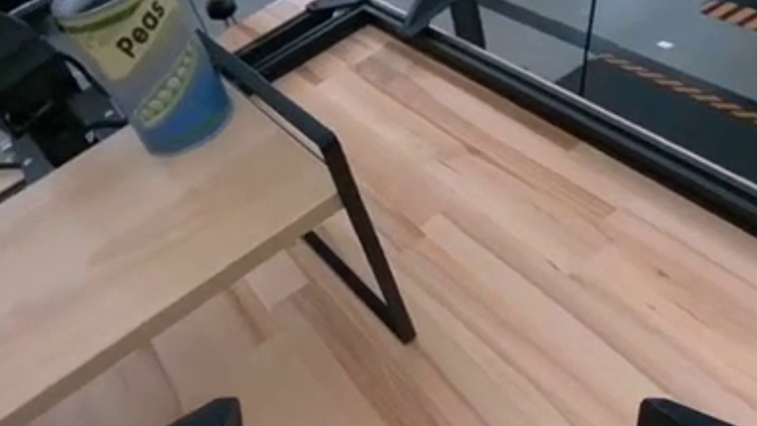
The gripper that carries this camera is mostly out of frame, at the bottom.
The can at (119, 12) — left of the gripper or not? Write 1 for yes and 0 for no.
1
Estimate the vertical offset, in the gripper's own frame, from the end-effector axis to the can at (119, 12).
up 8.5 cm
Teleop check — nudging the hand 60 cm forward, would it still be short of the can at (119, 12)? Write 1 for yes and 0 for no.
0
